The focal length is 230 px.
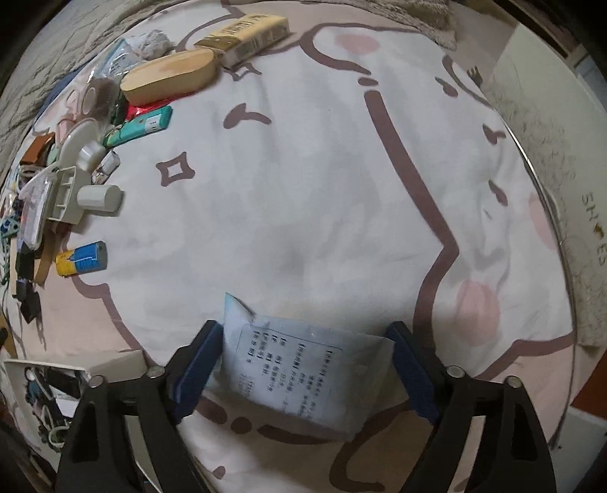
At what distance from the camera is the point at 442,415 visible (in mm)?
51

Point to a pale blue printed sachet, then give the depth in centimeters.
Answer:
(296, 372), 9.8 centimeters

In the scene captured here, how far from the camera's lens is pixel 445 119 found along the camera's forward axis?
12.7 centimetres

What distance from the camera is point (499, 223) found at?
0.118 metres

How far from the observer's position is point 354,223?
0.409 ft

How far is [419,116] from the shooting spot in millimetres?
128

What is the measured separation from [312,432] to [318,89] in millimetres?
217

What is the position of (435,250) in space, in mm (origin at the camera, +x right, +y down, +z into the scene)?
(74, -6, 120)

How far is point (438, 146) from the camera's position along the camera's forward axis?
0.126m

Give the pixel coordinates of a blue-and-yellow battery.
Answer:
(82,258)

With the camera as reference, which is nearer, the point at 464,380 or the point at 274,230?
the point at 464,380

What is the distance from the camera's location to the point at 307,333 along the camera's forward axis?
0.330 ft

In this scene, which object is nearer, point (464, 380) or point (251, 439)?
point (464, 380)

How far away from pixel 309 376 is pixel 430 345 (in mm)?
72

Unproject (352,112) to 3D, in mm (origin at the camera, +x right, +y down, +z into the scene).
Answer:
(31, -97, 130)

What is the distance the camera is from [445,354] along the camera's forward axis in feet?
0.370

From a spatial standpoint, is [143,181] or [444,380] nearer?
[444,380]

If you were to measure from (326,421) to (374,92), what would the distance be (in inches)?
8.08

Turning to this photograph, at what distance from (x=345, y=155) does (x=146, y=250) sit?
139 millimetres
